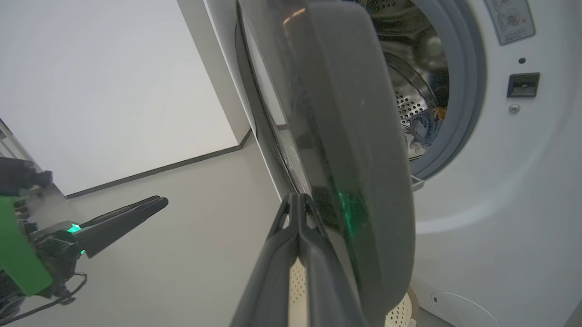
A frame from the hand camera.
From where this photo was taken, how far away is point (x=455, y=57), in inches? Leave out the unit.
8.2
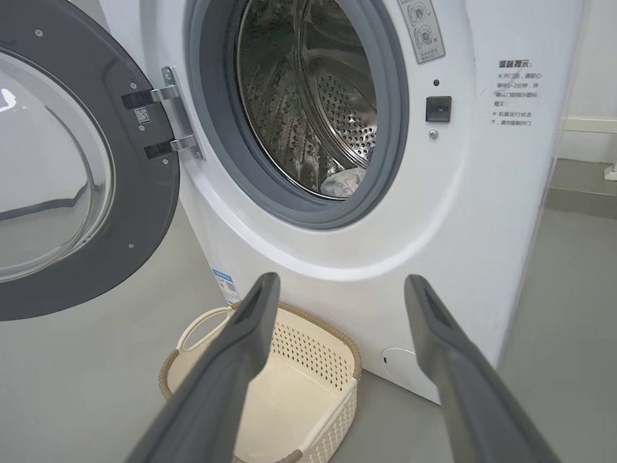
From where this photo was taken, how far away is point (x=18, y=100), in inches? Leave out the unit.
14.7
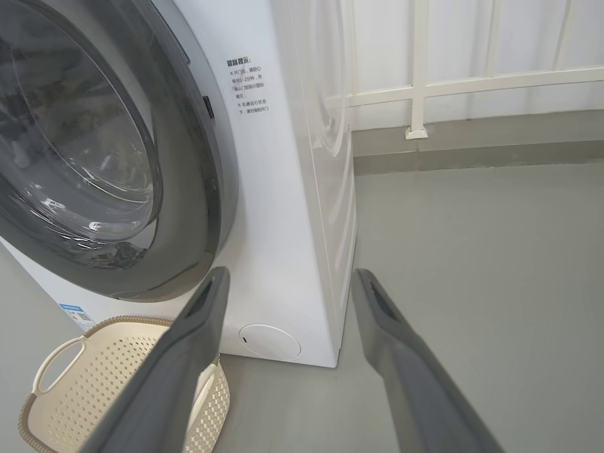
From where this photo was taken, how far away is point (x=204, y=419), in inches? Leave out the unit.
15.7
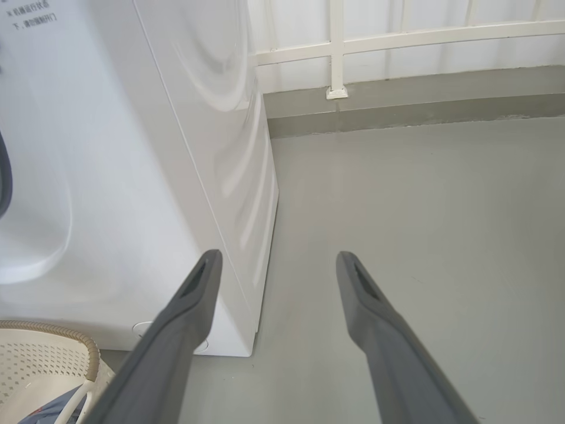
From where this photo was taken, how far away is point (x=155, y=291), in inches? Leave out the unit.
12.3
